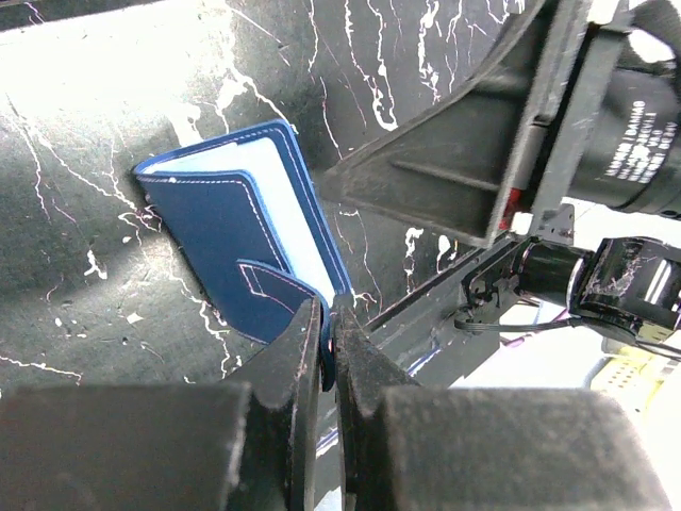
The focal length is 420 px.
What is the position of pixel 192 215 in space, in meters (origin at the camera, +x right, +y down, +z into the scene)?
(-0.063, -0.019, 0.187)

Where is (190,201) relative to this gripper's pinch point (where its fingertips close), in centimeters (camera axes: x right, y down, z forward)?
(-5.9, -4.3, 2.9)

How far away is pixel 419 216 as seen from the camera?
7.19 inches

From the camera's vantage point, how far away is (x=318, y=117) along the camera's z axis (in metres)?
0.260

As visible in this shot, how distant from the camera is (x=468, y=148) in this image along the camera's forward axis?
17.1 cm

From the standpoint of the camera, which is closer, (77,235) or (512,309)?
(77,235)

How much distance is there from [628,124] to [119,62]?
219 millimetres

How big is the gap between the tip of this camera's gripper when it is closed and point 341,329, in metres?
0.036

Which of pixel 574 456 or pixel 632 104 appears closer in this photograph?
pixel 574 456

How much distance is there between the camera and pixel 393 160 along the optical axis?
0.181m

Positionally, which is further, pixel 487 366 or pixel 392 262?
pixel 487 366

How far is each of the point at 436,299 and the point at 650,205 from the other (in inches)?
8.47

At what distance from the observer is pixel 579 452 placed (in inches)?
1.19

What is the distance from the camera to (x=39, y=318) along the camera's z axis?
7.67 inches

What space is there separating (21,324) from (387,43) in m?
0.266

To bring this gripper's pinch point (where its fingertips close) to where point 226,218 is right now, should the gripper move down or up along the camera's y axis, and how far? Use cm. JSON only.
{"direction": "up", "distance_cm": 3.5}

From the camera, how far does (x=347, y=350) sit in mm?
97

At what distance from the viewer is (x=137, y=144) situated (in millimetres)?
202

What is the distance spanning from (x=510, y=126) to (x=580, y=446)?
0.157 metres

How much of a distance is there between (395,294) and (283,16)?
21.4 cm

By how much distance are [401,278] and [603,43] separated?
0.221m

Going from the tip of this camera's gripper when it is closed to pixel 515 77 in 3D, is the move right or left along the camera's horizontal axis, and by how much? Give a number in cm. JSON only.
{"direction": "right", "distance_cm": 6.9}

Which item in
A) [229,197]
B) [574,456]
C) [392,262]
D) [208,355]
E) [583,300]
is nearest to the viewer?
[574,456]

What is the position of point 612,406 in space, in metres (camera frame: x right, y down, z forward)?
(0.023, 0.012, 0.033)

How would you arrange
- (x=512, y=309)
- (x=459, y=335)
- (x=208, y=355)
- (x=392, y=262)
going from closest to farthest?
(x=208, y=355), (x=392, y=262), (x=459, y=335), (x=512, y=309)

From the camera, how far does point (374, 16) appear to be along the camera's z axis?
26.6cm

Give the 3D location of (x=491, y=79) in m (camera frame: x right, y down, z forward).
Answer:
(0.059, -0.067, 0.155)
